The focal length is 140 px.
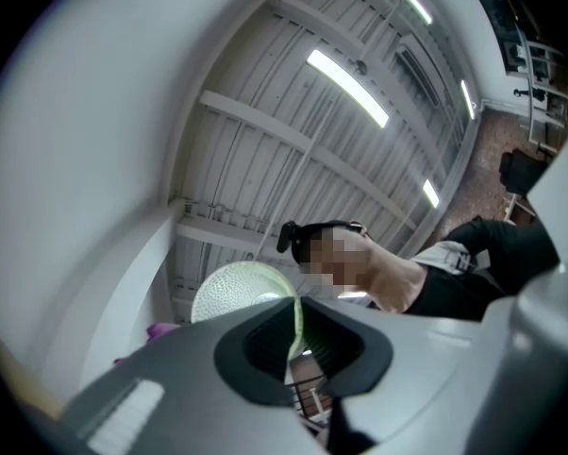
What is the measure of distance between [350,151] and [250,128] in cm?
151.2

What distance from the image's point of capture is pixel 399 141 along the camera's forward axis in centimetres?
195.5

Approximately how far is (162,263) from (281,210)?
202.1 cm

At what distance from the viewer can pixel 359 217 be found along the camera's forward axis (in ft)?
8.725

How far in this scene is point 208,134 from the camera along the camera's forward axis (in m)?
1.463

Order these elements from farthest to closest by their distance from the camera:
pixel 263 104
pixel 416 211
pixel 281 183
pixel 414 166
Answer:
pixel 416 211 → pixel 414 166 → pixel 281 183 → pixel 263 104

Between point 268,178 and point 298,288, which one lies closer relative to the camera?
point 268,178

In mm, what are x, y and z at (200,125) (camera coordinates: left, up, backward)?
(1023, 1243, -1376)

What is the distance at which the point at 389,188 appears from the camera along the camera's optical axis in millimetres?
2461

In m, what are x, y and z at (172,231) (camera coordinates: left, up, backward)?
(1.373, -0.050, -1.502)

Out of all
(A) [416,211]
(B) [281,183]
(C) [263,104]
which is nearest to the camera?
(C) [263,104]

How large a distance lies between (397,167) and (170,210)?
150.06 inches

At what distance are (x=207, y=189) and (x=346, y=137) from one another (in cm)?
216.0

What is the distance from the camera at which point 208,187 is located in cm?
178.9

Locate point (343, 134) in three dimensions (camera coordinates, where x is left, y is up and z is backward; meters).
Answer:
(-0.877, 1.386, -1.791)

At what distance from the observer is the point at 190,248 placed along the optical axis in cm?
218.8

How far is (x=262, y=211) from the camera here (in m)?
2.164

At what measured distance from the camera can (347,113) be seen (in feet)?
5.355

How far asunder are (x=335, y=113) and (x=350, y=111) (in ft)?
0.882

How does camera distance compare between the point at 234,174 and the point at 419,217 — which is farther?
the point at 419,217

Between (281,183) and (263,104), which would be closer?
(263,104)

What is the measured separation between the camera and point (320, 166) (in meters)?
1.978

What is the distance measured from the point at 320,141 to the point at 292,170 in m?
0.586
